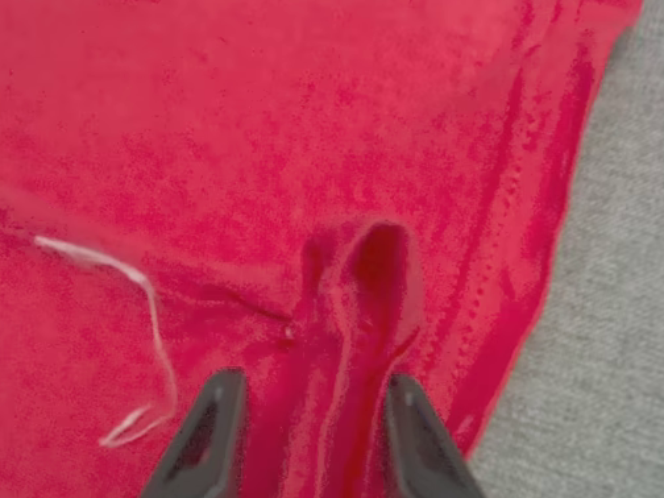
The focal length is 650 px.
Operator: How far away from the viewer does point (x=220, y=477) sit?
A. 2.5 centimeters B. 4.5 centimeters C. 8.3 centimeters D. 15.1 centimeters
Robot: C
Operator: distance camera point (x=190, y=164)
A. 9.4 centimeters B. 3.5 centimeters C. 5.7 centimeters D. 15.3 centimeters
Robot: D
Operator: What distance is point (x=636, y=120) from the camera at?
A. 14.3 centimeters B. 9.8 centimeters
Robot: A
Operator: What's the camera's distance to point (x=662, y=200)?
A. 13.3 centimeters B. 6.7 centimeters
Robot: A
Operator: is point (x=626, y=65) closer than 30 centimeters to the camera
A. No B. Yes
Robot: B
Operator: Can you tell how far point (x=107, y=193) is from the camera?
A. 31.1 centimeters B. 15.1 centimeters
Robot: B
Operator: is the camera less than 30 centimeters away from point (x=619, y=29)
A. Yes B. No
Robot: A
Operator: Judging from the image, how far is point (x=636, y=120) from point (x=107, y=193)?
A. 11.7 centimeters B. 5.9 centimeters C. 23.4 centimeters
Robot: A
